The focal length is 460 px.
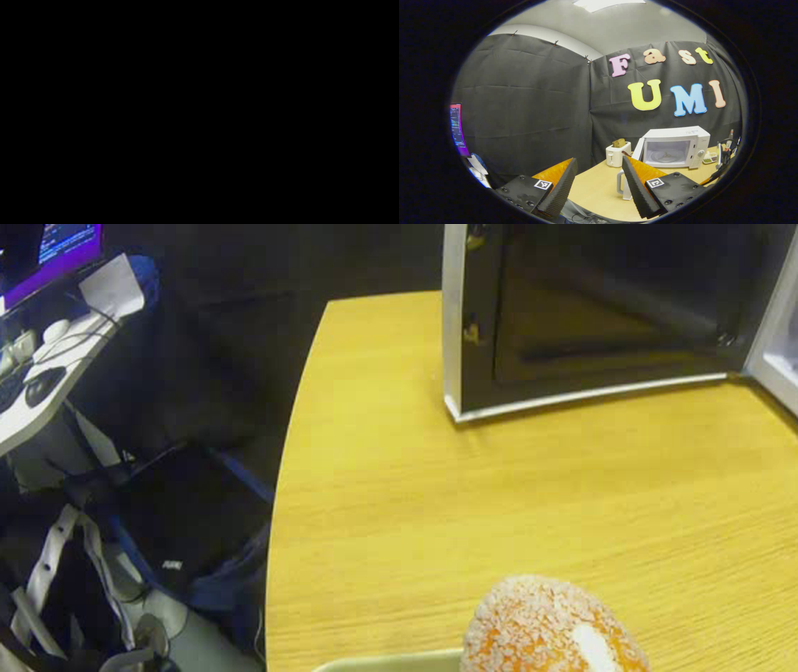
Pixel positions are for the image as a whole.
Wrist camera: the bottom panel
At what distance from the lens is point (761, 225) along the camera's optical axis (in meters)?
0.26

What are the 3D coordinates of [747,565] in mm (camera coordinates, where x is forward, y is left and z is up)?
(200, -205, -77)

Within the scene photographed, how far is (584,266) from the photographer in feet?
0.90

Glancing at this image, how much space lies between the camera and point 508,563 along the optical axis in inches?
9.22

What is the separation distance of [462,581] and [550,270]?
0.23 metres

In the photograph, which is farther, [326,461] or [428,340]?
[428,340]

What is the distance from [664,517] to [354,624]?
20.2 cm

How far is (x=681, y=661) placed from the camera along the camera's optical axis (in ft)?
0.54

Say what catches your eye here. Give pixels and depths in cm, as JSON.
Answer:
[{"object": "wooden table", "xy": [644, 518], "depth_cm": 24.5}]

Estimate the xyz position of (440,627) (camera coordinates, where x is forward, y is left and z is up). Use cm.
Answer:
(20.8, -1.6, -10.0)

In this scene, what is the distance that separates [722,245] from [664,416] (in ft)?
0.61

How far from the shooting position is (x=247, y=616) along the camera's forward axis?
2.448 ft

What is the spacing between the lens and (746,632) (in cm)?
16.5

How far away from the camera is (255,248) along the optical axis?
3.212 feet

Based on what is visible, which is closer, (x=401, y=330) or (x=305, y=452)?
(x=305, y=452)

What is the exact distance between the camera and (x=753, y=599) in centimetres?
18.0

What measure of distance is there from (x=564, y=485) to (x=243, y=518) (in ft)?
1.95
